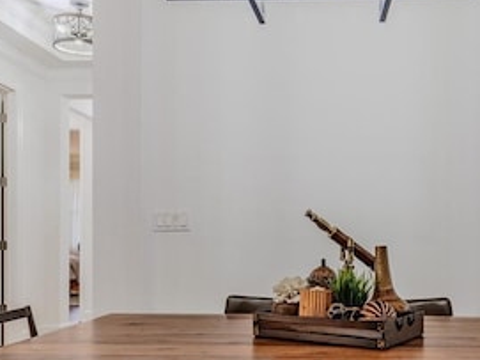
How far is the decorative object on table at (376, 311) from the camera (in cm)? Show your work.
Endpoints: (359, 311), (397, 311)
Real size ≈ 10.5 cm
Apparent size = 397 - 359 = 38 px
Focal length ≈ 600 px
Depth = focal length · real size / apparent size = 600 · 10.5 / 38 = 165.8 cm
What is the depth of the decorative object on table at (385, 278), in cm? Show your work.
Endpoints: (376, 245), (397, 311)
Real size ≈ 20.0 cm
Apparent size = √((397 - 376)² + (311 - 245)²) = 69 px
Depth = focal length · real size / apparent size = 600 · 20.0 / 69 = 173.9 cm
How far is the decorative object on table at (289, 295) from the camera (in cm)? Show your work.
Endpoints: (289, 276), (289, 315)
Real size ≈ 11.2 cm
Apparent size = 315 - 276 = 39 px
Depth = focal length · real size / apparent size = 600 · 11.2 / 39 = 172.3 cm
